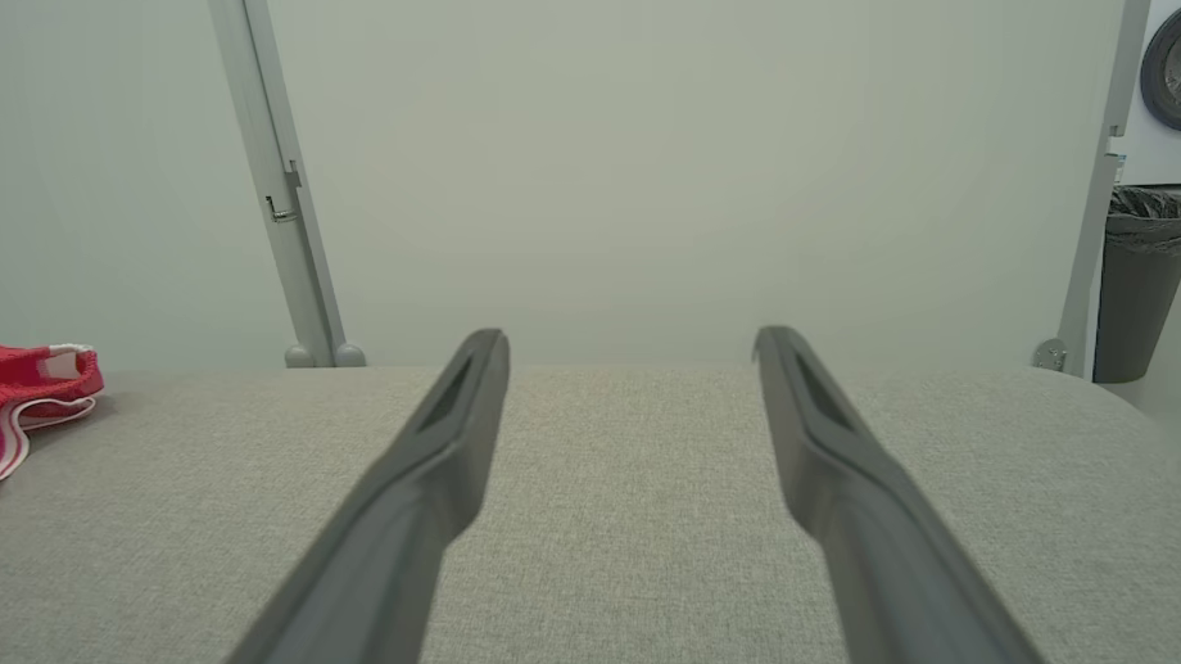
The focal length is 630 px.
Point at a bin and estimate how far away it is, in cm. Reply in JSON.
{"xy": [1154, 278], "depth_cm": 103.3}
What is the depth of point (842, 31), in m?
0.665
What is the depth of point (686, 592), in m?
0.271
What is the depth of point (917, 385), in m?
0.447
